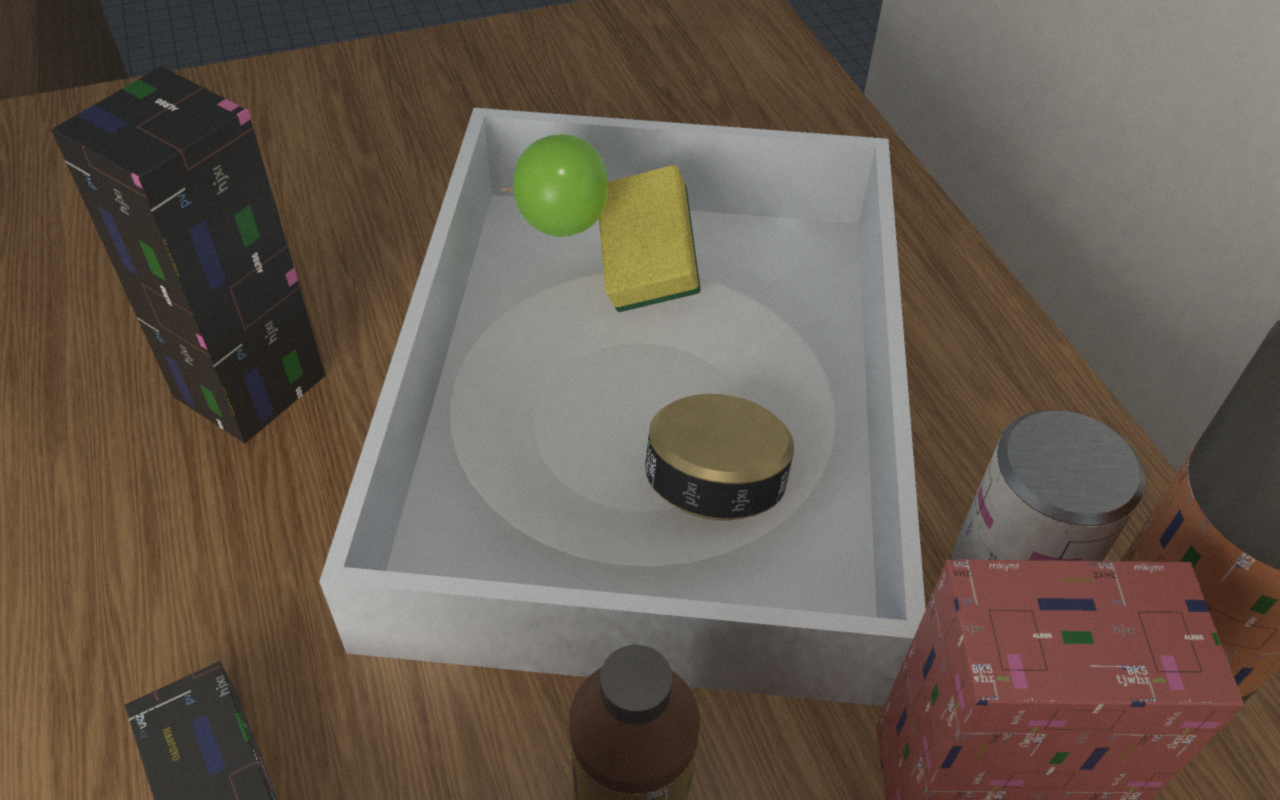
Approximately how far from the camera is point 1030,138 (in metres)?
1.012

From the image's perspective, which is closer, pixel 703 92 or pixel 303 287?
pixel 303 287

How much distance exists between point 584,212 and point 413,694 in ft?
1.058

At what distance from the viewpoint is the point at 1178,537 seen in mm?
516

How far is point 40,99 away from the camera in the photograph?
93.5 centimetres

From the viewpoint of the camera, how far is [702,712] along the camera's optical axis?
1.951 ft

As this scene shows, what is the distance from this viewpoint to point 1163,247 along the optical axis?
886 mm

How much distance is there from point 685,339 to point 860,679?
0.889 ft

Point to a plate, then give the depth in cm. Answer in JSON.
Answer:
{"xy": [595, 404], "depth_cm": 72.3}

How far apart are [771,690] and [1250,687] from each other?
23.7 cm

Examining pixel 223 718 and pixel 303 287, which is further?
pixel 303 287

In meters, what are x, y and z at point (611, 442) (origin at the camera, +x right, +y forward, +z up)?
(-0.018, 0.703, -0.027)

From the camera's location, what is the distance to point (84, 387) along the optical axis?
0.732 meters

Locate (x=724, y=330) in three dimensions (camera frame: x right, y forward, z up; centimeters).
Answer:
(5.7, 75.6, 4.7)

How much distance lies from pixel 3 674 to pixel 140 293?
220 millimetres

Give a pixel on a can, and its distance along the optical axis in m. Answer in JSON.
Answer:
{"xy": [1053, 492], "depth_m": 0.557}

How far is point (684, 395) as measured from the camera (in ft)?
2.392

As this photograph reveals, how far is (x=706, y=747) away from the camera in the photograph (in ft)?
1.910
